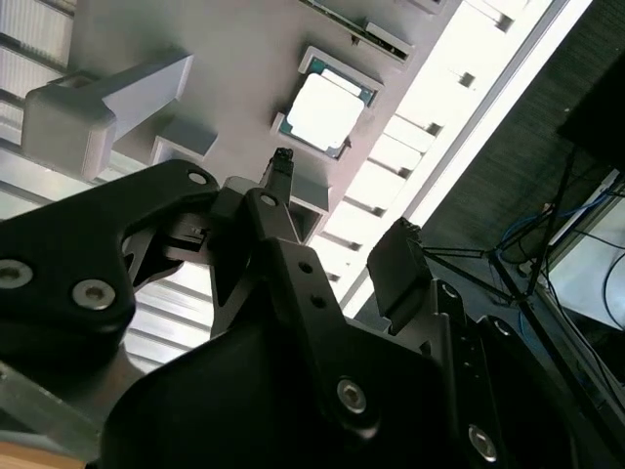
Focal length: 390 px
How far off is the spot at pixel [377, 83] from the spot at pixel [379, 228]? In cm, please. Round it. around 13 cm
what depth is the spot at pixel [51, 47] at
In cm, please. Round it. around 26 cm
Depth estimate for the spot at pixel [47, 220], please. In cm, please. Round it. around 7 cm
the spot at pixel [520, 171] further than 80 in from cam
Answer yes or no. no
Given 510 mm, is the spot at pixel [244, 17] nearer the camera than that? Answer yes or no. yes
